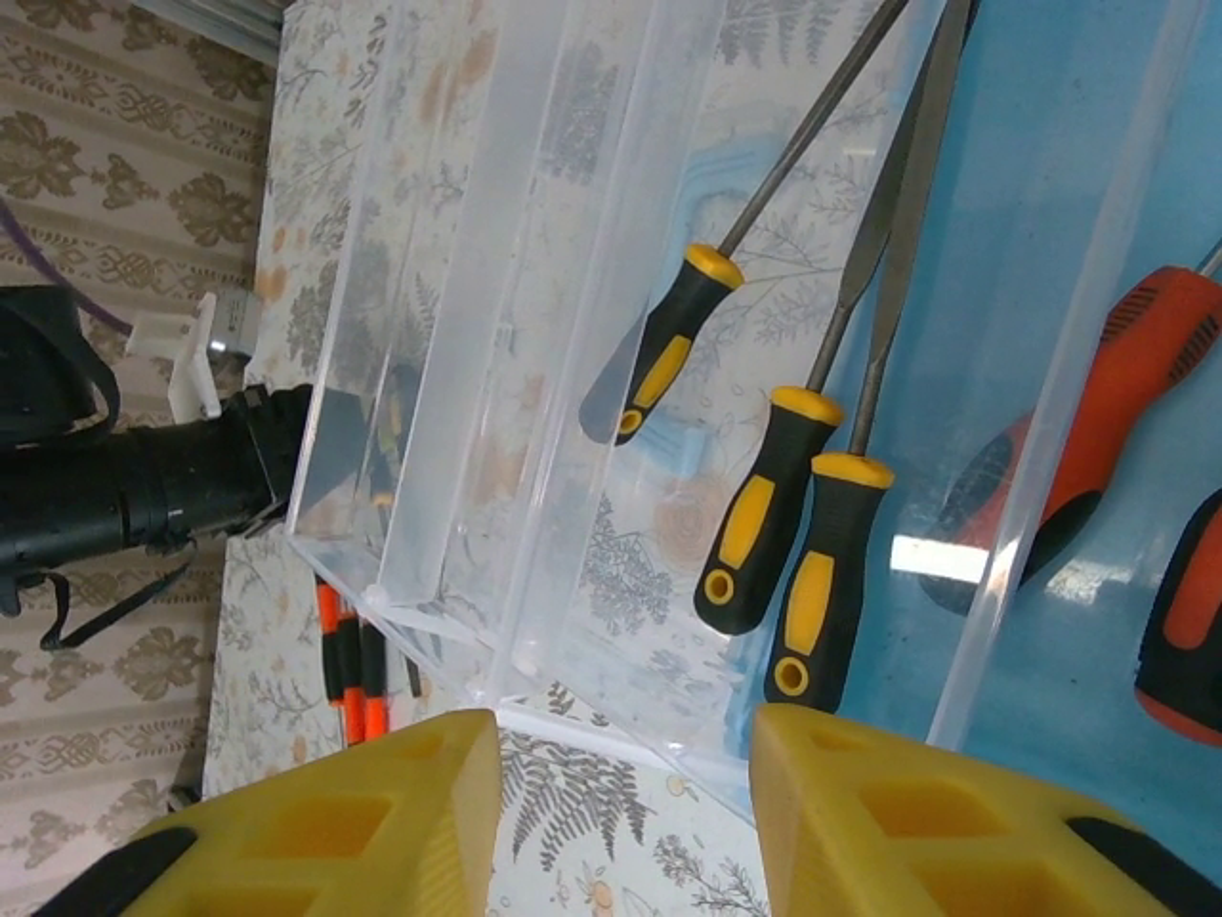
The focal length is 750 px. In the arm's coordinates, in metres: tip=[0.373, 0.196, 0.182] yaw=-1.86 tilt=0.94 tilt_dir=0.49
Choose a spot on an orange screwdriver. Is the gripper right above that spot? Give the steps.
Orange screwdriver: at (1180, 644)
Spot straight below the gripper: (1025, 651)
Gap right in the image ≈ 0.040 m
Gap up in the image ≈ 0.005 m
Image right, in the arm's axes = (cos(yaw), sin(yaw)) = (cos(-1.86), sin(-1.86)) = (-0.285, -0.958)
Image up, in the arm's axes = (-sin(yaw), cos(yaw)) = (0.958, -0.285)
Move = gap right * image right + gap up * image up = 0.040 * (-0.285, -0.958) + 0.005 * (0.958, -0.285) = (-0.007, -0.040) m
Goal = tip + move = (0.373, 0.196) + (-0.007, -0.040) = (0.366, 0.156) m
Length of the move = sqrt((-0.007)^2 + (-0.040)^2) = 0.041 m
Lined up (within 0.02 m)? 0.041 >= 0.02, so no
